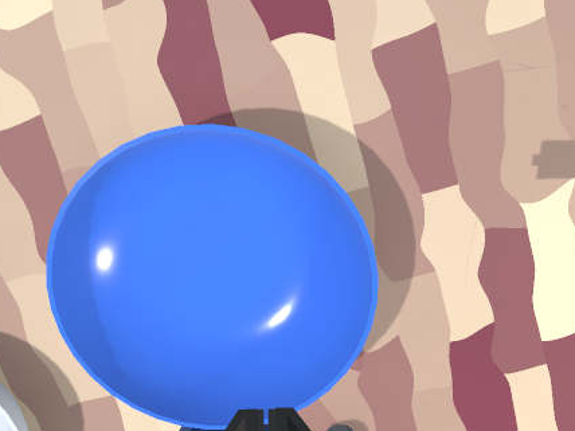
**Question:** pixel [122, 171] vs the bowl at [211, 275], which is further away
Tell me briefly.
**Answer:** The bowl at [211, 275] is the farther one.

**Question:** Determine the distance from the bowl at [211, 275] to pixel [422, 125]. Give it in centimetres. Tell me briefly.
**Answer:** It's about 15.4 cm.

**Question:** Give me the depth of pixel [341, 144]. Give it in centimetres. Tell me briefly.
**Answer:** Pixel [341, 144] sits about 31.7 cm away.

**Question:** Quick check: how far is pixel [156, 117] from pixel [367, 164]? Give it in centimetres. Tell me briefly.
**Answer:** The distance is about 12.5 cm.

